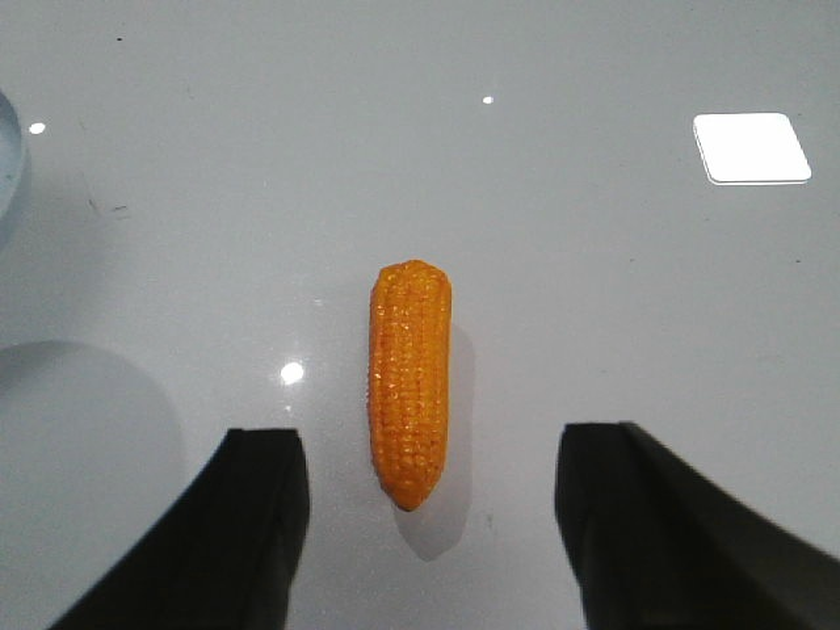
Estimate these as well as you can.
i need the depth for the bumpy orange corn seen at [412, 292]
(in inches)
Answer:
About 14 in.
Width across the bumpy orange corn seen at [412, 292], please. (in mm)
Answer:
About 39 mm.
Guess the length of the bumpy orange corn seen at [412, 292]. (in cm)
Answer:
About 13 cm.
